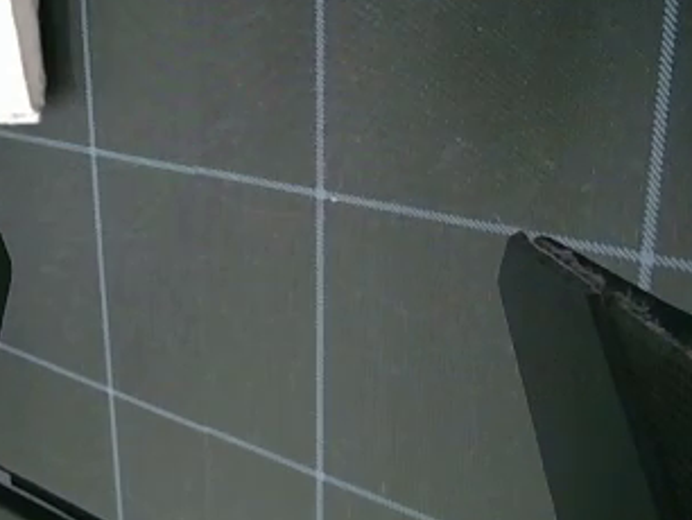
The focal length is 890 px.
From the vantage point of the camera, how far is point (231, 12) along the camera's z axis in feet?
0.953

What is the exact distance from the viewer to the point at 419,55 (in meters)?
0.260

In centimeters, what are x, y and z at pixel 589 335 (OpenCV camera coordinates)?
(3.2, 1.0, 12.2)

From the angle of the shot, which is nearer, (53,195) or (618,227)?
(618,227)

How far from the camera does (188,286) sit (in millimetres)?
343

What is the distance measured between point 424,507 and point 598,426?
0.207 metres

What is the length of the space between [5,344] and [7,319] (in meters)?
0.015

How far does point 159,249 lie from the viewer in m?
0.346

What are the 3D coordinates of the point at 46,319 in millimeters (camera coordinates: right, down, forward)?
(-137, 27, 399)

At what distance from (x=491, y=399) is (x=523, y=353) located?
0.136 m

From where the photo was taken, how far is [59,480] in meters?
0.432

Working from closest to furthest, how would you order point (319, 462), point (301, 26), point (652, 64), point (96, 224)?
point (652, 64) < point (301, 26) < point (319, 462) < point (96, 224)

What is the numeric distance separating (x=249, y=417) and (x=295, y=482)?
2.9cm

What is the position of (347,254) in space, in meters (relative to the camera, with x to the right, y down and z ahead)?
(0.000, -0.002, 0.298)

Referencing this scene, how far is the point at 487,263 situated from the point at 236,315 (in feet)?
0.348

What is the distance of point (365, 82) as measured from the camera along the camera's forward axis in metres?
0.273

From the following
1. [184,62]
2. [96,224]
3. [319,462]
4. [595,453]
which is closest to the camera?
[595,453]

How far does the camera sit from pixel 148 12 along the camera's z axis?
0.310m

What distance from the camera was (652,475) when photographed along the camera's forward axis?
0.103m

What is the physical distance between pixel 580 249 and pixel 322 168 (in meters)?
0.086

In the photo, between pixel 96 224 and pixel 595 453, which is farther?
pixel 96 224

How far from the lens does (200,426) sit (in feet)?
1.196

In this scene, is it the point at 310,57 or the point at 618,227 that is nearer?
the point at 618,227
